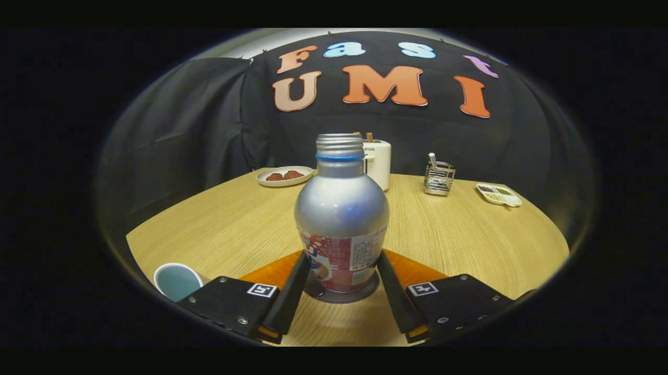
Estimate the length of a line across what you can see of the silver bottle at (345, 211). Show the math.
True size ≈ 6.3 cm
Endpoints: (297, 199), (387, 223)
Size in pixels = sqrt((387 - 297)^2 + (223 - 199)^2) = 93 px
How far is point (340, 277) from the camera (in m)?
0.123
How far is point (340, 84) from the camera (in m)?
0.599
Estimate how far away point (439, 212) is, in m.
0.321
